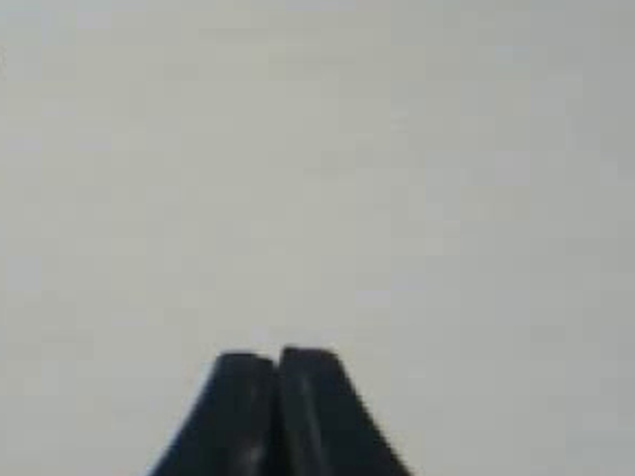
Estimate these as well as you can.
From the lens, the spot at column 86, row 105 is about 18.9 inches away.
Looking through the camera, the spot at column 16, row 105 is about 18.9 inches away.
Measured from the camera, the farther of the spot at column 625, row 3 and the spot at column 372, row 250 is the spot at column 625, row 3.
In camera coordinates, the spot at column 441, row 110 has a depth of 18.6 inches.
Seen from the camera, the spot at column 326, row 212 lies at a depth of 16.6 inches.
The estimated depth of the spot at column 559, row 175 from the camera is 17.2 inches.
